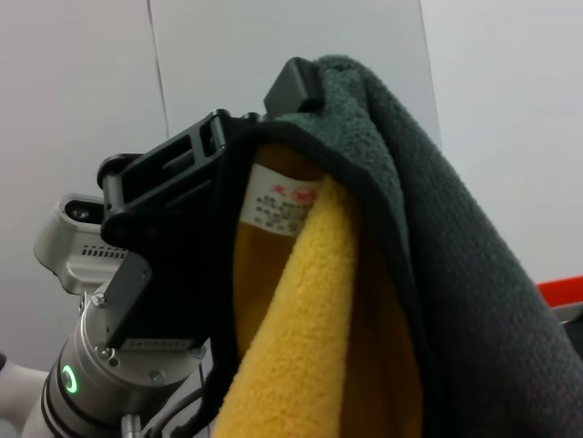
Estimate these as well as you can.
1. the depth at the spot at (506, 222)?
71.7cm
2. how far between the spot at (459, 99) and the spot at (506, 222)
18.4cm
3. distance from camera to the spot at (446, 130)?
79.9cm
